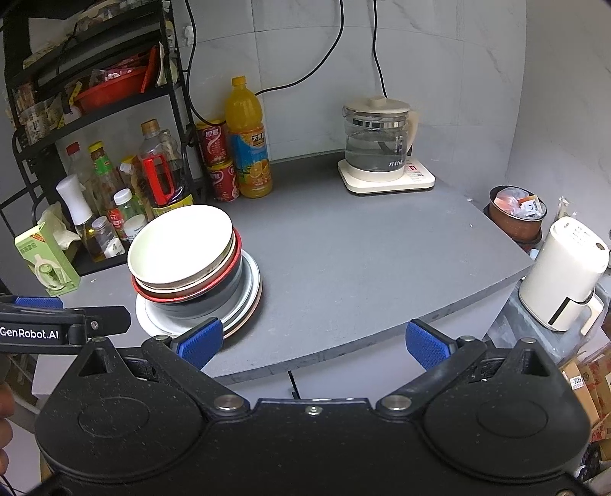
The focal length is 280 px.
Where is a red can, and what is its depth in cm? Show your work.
Pixel: (223, 176)
Edges: (212, 185), (237, 178)
Size in the image = √((237 - 212)² + (185 - 178)²) = 26 px
Real size ≈ 5.9 cm
Depth = focal length × real size / size in the image = 280 × 5.9 / 26 = 63.5 cm
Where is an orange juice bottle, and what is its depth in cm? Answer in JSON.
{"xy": [243, 107], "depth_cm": 51.1}
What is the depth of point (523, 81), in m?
0.699
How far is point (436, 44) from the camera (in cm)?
57.8
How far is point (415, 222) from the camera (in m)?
0.539
